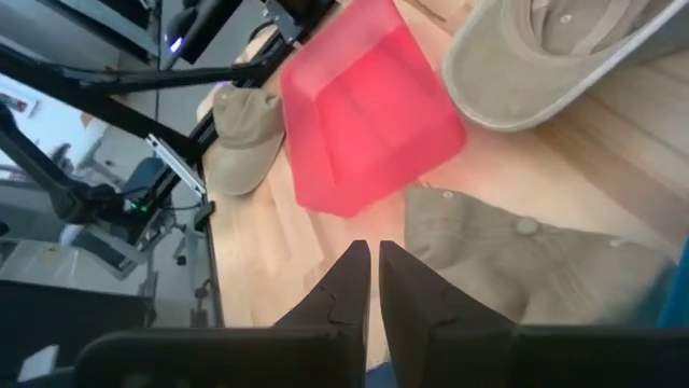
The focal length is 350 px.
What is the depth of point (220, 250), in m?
0.57
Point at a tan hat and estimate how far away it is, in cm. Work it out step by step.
Pixel: (248, 111)
Endpoints: (245, 193), (250, 89)
Size in pixels = √((250 − 245)² + (193 − 89)²) = 104 px
True size ≈ 16.7 cm
Depth = focal length × true size / size in pixels = 350 × 16.7 / 104 = 56.2 cm
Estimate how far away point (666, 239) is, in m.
0.23
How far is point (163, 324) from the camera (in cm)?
213.7
